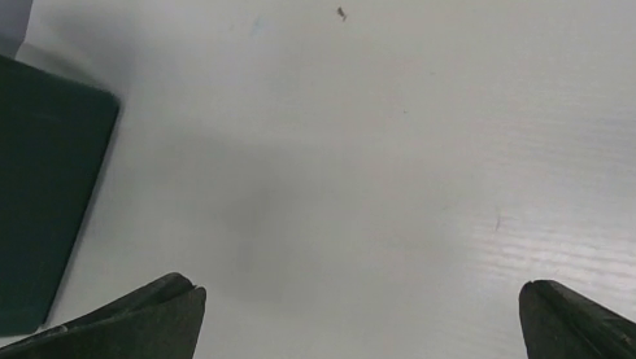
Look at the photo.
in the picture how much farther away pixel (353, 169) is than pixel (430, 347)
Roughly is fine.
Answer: about 60 mm
